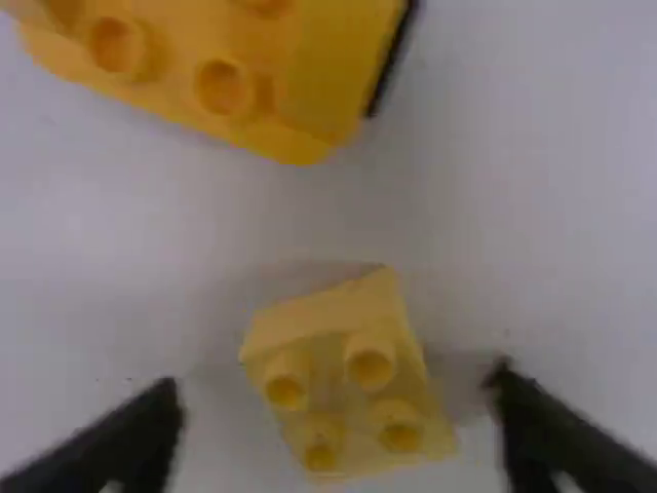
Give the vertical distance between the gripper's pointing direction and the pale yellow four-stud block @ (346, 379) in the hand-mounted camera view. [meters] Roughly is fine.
up by 0.02 meters
